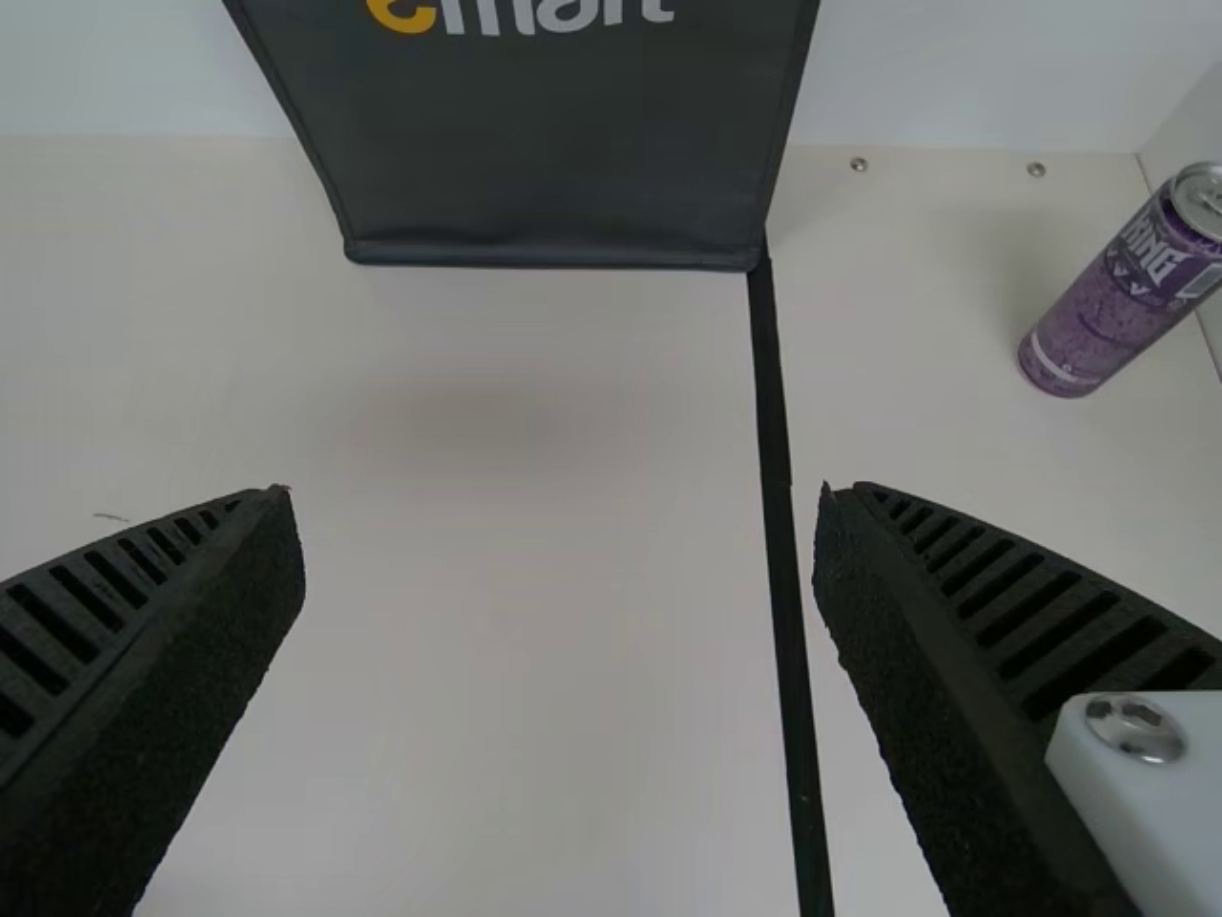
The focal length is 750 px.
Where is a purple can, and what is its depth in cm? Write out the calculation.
Pixel: (1159, 268)
Edge pixels: (1104, 252), (1177, 319)
Size in pixels = √((1177 − 1104)² + (319 − 252)²) = 99 px
True size ≈ 5.3 cm
Depth = focal length × true size ÷ size in pixels = 750 × 5.3 ÷ 99 = 40.2 cm
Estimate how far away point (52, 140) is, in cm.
58.7
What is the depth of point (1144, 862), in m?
0.053
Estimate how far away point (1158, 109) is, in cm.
56.2
